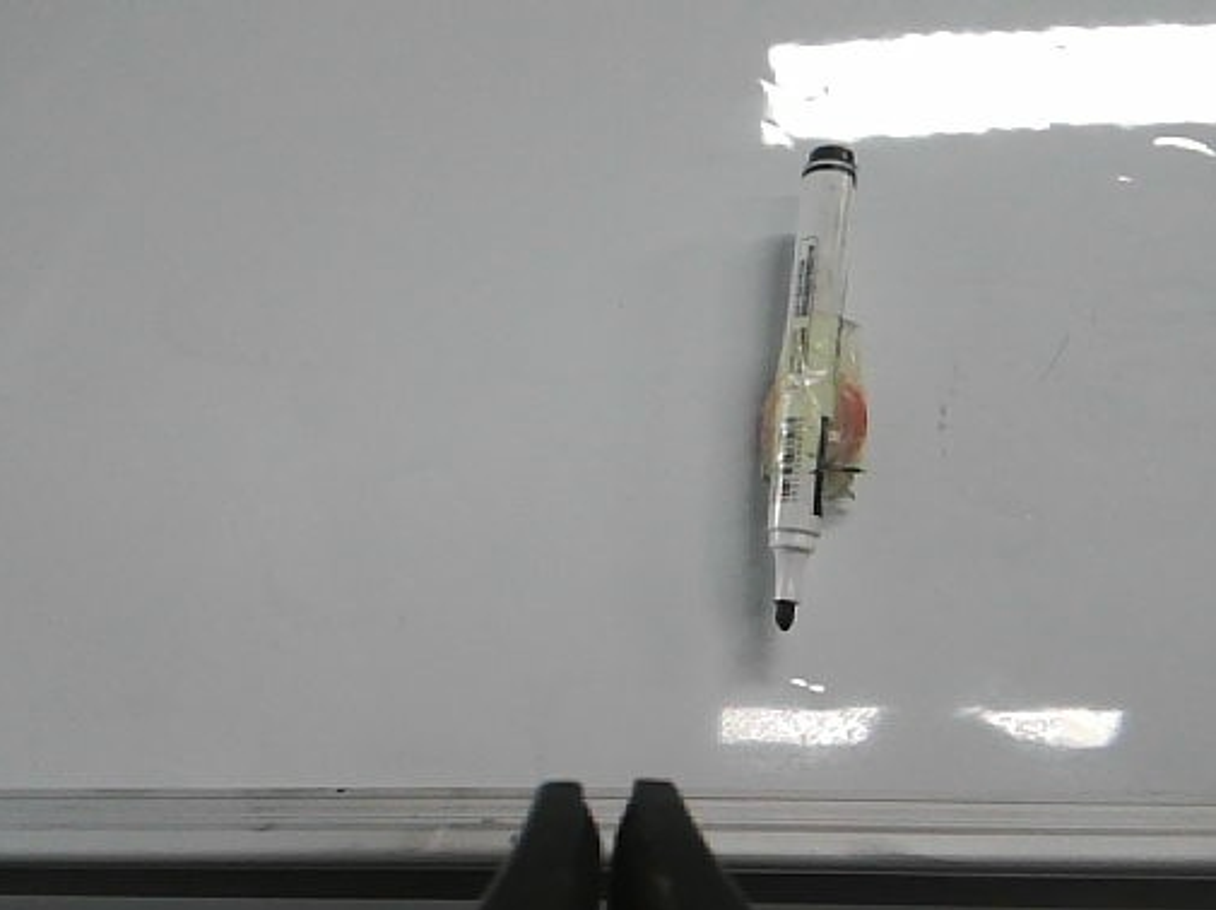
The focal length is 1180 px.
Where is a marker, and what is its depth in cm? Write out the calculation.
Pixel: (812, 420)
Edges: (815, 150), (815, 547)
Span in pixels = 547 − 150 = 397 px
True span ≈ 11.4 cm
Depth = focal length × true span / span in pixels = 1180 × 11.4 / 397 = 33.9 cm
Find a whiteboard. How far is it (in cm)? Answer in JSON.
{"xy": [304, 355], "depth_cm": 35.3}
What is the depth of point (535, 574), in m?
0.34
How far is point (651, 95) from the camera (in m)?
0.37
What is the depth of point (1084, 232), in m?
0.35
